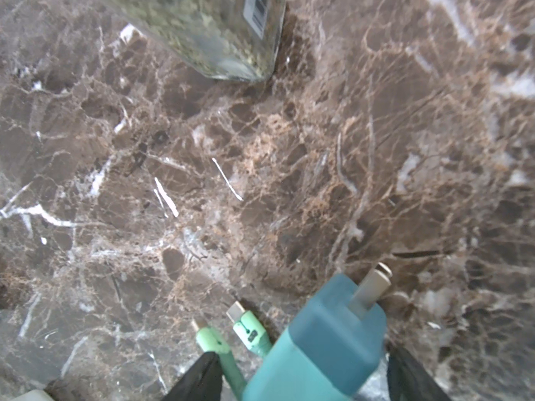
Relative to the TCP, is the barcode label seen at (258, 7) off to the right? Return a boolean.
False
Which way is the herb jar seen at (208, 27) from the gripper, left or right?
Left.
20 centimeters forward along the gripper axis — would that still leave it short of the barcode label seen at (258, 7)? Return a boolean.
False
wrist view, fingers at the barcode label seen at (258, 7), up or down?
Up.
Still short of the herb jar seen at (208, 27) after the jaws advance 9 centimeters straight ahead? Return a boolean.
False
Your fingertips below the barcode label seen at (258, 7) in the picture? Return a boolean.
True.
